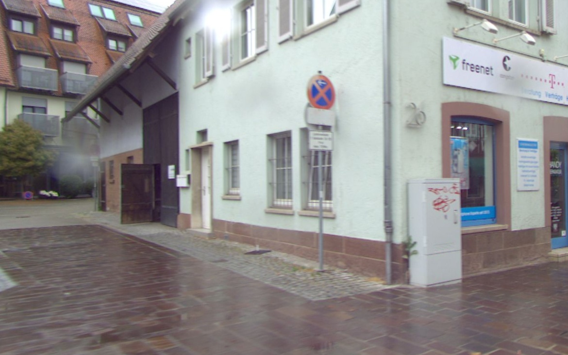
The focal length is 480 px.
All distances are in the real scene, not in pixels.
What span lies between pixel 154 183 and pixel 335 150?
11.6 metres

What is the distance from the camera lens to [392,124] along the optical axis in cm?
685

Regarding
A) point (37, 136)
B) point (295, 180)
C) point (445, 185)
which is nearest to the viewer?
point (445, 185)

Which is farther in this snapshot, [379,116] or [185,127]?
[185,127]

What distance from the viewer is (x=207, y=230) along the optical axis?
12657 millimetres

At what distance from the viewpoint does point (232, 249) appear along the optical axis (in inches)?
393

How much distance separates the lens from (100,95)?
19.8 metres

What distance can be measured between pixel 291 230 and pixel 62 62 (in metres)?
29.7

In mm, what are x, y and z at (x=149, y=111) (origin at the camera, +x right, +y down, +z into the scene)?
(-4670, -2209, 17255)

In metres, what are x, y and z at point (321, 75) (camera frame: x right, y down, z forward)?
(0.61, -1.58, 7.78)

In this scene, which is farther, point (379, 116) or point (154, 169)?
point (154, 169)

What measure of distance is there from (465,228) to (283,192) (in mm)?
4119

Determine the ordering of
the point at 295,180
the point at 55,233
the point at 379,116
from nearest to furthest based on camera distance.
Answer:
1. the point at 379,116
2. the point at 295,180
3. the point at 55,233

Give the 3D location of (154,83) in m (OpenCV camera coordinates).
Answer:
(-4.33, -3.06, 16.63)

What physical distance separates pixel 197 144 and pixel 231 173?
1.74 meters

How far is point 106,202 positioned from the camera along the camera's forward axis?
2344 cm

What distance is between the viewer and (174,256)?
934 centimetres

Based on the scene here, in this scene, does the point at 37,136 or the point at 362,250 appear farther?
the point at 37,136

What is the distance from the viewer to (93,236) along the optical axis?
1272 cm

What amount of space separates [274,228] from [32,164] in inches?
946

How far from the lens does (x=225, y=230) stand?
1186cm

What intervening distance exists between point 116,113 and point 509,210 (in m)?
17.7

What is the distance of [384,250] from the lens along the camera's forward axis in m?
7.05
